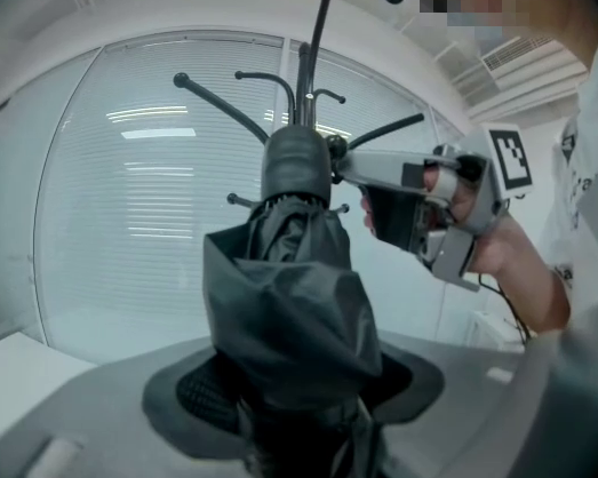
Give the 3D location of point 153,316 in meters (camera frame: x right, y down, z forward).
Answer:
(-0.580, 0.308, 0.519)

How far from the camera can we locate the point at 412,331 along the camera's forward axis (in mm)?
956

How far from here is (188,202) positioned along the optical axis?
0.58 m

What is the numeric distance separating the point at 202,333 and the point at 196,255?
319mm

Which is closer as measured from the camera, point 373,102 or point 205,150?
point 205,150

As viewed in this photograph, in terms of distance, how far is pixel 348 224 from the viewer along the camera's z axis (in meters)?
0.81

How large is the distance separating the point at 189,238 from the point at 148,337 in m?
0.47

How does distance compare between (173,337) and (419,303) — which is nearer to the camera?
(173,337)

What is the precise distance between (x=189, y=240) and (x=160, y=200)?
0.661 ft

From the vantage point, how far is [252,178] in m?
0.66

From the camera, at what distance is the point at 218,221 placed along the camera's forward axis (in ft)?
2.03

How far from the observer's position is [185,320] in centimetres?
56.0

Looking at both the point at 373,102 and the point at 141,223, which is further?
the point at 373,102

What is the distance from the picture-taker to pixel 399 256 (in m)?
0.91

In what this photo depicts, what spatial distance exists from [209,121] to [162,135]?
0.692 feet

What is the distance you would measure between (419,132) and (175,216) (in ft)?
5.45

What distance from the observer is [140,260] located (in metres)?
0.52

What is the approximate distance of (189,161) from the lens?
58.5 centimetres

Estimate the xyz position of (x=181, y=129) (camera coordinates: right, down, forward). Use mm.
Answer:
(-489, -473, 572)

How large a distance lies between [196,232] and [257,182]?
31.3 centimetres

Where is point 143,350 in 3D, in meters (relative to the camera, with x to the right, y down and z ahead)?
(-0.658, 0.475, 0.486)
